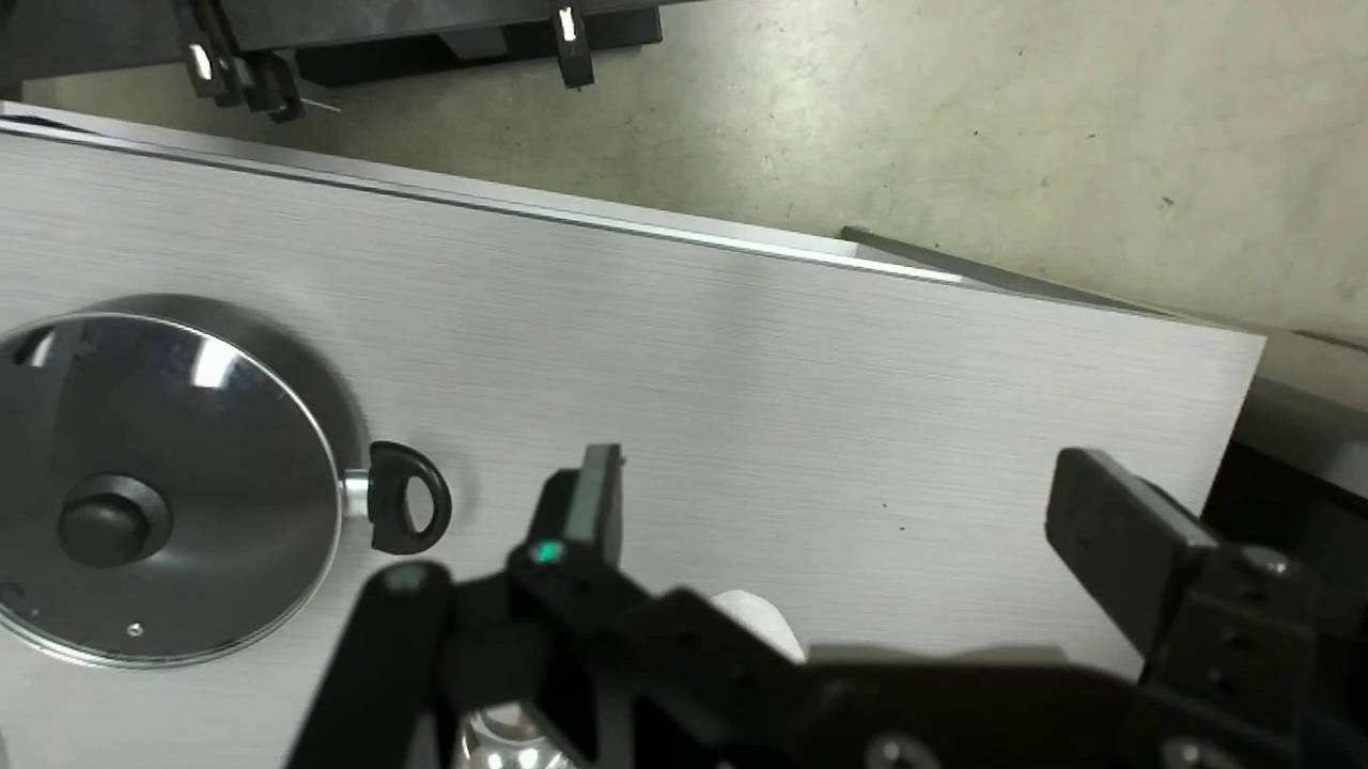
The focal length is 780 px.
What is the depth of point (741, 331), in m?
0.644
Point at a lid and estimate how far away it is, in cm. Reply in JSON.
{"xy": [168, 473], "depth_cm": 50.2}
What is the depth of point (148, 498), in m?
0.464
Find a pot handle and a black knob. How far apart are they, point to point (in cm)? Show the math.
Pot handle: at (401, 466), depth ≈ 51.6 cm
Black knob: at (102, 527), depth ≈ 44.6 cm
Difference in the image plane ≈ 14.7 cm
Depth difference = 51.6 − 44.6 = 7.0 cm
Total distance = √(difference in the image plane² + depth difference²) = √(14.7² + 7.0²) = 16.3 cm
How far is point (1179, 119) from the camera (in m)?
1.605
